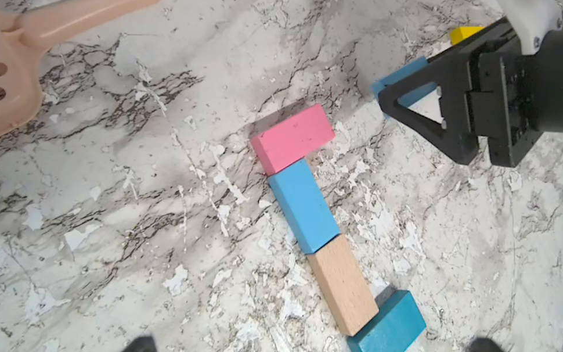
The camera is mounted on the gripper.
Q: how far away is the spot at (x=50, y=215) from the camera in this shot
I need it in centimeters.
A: 23.2
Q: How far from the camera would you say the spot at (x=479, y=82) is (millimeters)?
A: 204
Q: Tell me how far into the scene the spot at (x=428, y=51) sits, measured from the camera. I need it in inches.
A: 15.1
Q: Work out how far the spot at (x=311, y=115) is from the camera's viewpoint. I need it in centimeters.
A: 29.5
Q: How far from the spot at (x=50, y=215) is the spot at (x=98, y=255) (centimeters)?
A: 3.4
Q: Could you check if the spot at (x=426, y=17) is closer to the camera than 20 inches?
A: Yes.
